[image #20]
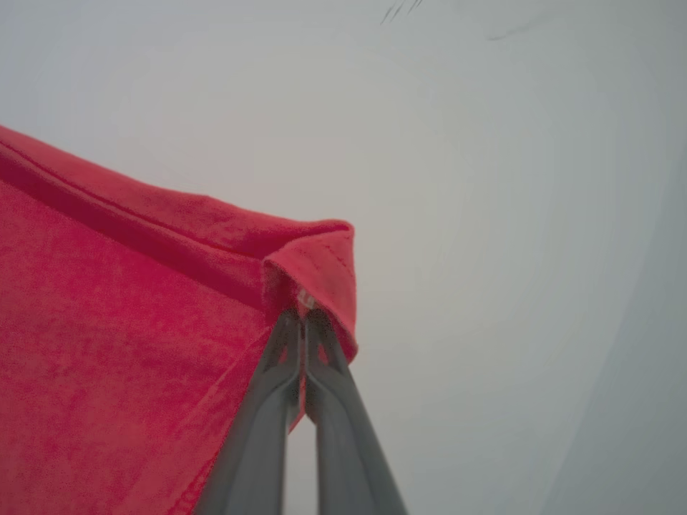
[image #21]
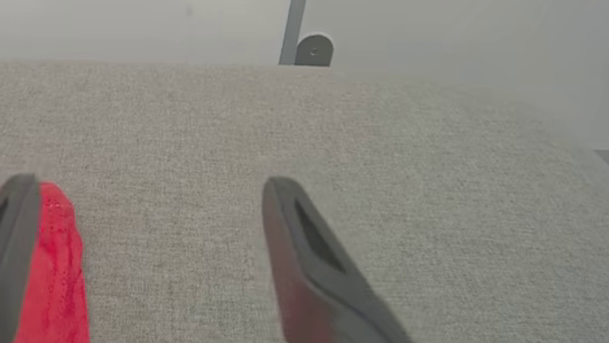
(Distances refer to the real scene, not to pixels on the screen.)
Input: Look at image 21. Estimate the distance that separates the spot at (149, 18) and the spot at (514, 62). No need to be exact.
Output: 0.46 metres
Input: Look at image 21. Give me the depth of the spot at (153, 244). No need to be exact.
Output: 0.26 metres
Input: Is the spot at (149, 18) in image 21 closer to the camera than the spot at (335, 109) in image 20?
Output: no
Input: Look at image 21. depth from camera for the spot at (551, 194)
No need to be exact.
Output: 0.36 metres
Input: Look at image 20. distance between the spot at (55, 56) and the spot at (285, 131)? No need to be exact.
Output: 0.25 metres
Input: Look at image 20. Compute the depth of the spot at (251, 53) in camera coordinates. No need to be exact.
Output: 0.35 metres
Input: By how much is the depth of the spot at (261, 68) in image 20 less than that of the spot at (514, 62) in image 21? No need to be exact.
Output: 0.42 metres
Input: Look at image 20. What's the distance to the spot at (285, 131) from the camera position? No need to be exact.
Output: 0.36 metres
